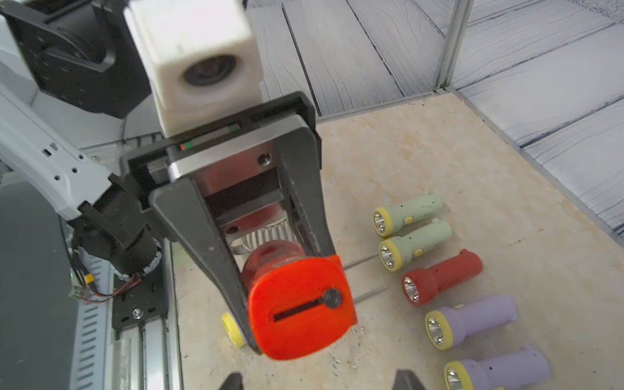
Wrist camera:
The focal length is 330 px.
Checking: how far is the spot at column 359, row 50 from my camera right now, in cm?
It's about 72.9 centimeters away.
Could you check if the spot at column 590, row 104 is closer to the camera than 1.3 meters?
yes
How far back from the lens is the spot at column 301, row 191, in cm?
Somewhere near 15.6 centimeters.
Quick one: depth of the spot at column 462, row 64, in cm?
Close to 81.2 centimeters.
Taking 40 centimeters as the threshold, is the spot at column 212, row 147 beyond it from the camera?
no
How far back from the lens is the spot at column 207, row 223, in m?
0.146 meters or so.
